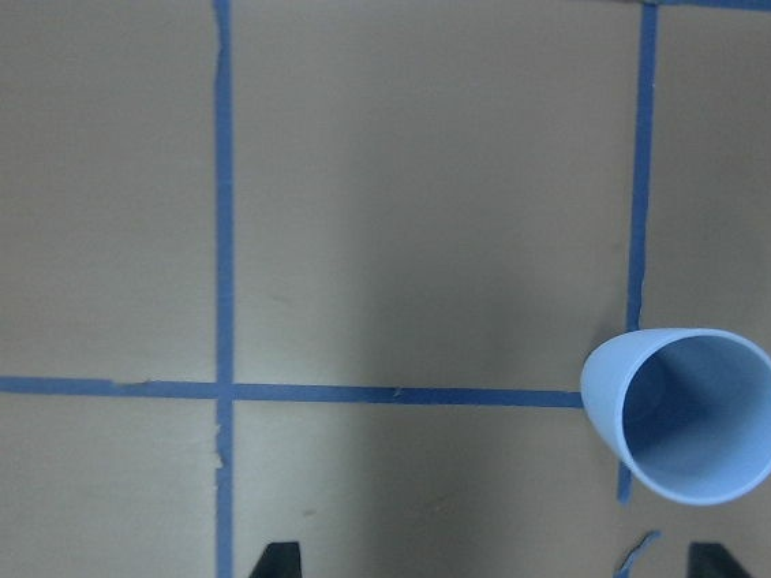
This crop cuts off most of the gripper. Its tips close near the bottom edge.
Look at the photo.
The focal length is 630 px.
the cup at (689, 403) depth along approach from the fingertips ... 201 mm
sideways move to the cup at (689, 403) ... right by 128 mm
